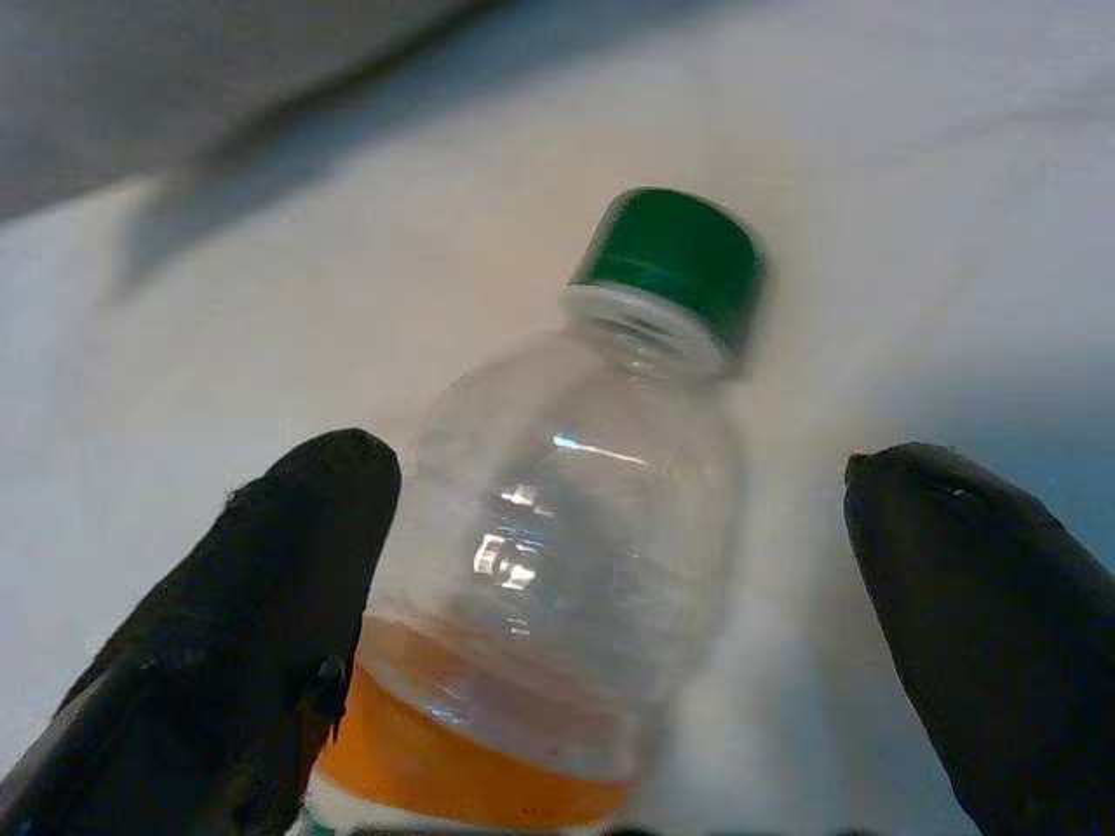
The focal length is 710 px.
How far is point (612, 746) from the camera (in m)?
0.121
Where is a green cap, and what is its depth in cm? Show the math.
Pixel: (664, 242)
Edges: (600, 225), (758, 293)
Size in pixels = √((758 - 600)² + (293 - 225)²) = 172 px
True size ≈ 3.2 cm
Distance = focal length × true size / size in pixels = 710 × 3.2 / 172 = 13.2 cm
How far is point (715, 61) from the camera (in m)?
0.142
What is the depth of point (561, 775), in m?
0.117
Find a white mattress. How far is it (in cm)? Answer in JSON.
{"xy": [915, 152], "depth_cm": 12.3}
